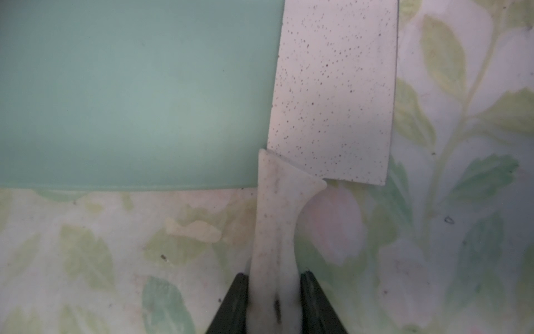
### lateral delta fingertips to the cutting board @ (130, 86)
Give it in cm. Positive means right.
-7.2

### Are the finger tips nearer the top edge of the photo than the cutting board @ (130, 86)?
no

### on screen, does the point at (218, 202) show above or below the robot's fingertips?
above

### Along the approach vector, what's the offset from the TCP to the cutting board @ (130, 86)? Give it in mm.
43

